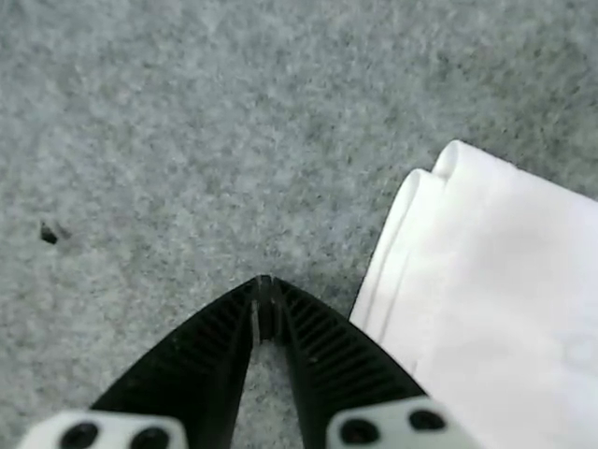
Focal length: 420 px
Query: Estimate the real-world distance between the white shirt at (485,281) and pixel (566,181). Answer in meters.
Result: Approximately 0.037m
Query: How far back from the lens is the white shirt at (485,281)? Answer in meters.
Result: Approximately 0.122m
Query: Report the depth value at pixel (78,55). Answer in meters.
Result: Approximately 0.114m
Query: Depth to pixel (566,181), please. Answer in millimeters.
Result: Approximately 123mm
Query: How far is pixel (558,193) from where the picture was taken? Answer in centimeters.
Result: Approximately 11.8cm
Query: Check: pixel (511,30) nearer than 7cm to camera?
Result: No
